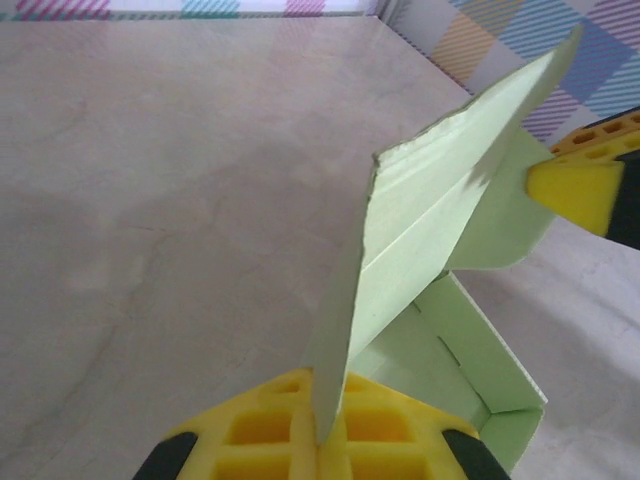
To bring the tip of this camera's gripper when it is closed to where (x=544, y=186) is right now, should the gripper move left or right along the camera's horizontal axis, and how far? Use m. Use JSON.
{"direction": "right", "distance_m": 0.106}

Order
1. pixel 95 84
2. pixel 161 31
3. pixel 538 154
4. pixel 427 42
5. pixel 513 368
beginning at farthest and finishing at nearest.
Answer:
1. pixel 427 42
2. pixel 161 31
3. pixel 95 84
4. pixel 513 368
5. pixel 538 154

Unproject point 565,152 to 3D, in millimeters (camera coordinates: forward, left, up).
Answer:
(179, -116, 41)

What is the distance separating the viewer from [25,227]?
242mm

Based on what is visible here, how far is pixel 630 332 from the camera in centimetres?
41.8

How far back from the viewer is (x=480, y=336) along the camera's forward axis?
10.39 inches

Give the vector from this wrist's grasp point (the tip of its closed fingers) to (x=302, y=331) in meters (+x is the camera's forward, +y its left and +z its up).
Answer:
(0.179, 0.009, -0.027)

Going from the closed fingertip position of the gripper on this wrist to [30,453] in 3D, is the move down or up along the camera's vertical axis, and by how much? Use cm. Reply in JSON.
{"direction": "down", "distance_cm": 6.3}

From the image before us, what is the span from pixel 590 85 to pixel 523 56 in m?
0.11

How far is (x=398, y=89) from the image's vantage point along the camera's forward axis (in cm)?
56.7

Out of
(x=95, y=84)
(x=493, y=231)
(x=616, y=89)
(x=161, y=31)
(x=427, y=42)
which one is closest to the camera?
(x=493, y=231)

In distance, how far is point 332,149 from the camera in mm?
416

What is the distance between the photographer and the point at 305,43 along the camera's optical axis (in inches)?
21.49

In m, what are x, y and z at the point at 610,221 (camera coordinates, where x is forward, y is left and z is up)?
(0.165, -0.126, 0.008)

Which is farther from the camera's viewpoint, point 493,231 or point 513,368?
point 513,368

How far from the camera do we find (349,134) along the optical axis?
1.461 feet

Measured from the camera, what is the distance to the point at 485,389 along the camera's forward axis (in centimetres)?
27.0

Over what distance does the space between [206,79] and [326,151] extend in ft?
0.48

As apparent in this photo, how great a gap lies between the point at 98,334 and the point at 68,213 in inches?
3.56

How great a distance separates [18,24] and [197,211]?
0.25 meters

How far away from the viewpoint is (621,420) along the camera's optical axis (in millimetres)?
334

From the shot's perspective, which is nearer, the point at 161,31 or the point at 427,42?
the point at 161,31

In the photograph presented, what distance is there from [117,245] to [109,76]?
190 mm

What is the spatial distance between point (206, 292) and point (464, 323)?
0.18 meters

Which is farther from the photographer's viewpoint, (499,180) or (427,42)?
(427,42)

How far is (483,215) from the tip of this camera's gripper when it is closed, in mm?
150

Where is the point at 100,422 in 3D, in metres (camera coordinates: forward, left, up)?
(0.197, 0.108, -0.092)
